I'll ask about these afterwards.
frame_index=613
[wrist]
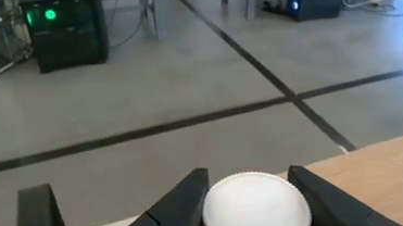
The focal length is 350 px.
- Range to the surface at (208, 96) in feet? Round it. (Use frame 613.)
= 7
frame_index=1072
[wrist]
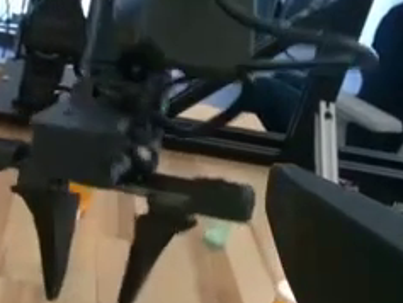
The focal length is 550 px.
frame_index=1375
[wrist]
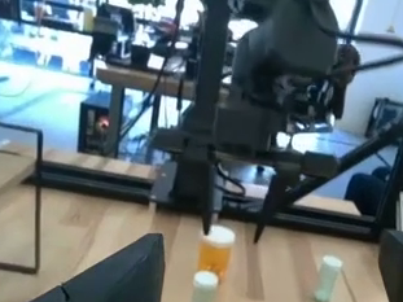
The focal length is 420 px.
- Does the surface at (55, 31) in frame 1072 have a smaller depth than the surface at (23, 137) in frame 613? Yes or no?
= Yes
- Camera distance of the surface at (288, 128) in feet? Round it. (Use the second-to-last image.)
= 3
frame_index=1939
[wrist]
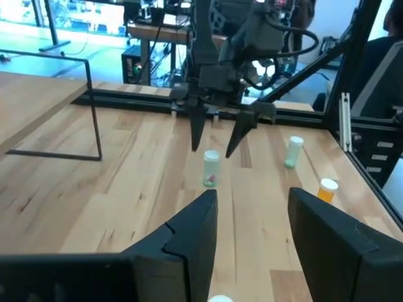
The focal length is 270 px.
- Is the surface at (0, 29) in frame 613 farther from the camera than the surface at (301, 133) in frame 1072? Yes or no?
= Yes
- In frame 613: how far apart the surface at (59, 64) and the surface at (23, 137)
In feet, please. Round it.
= 3
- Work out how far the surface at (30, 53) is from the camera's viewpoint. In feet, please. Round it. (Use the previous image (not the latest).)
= 14
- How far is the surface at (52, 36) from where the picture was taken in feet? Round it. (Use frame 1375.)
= 14
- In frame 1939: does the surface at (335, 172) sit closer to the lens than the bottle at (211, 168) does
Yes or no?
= No
